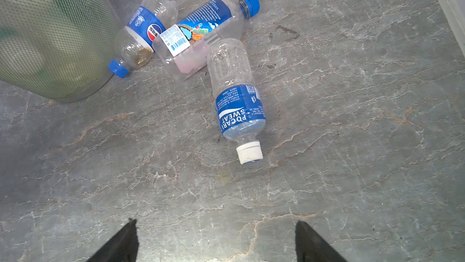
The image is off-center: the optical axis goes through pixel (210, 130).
Q: Locate the Artesian bottle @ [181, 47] in 3D relative to the camera. Output x, y, z in cm, where the axes are x forward, y left, z up.
A: (26.2, 4.9, 10.7)
Q: Report x, y, z in cm for the blue Pocari Sweat label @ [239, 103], relative to the camera, with axes x forward, y left, z up.
A: (22.7, -2.9, 2.8)
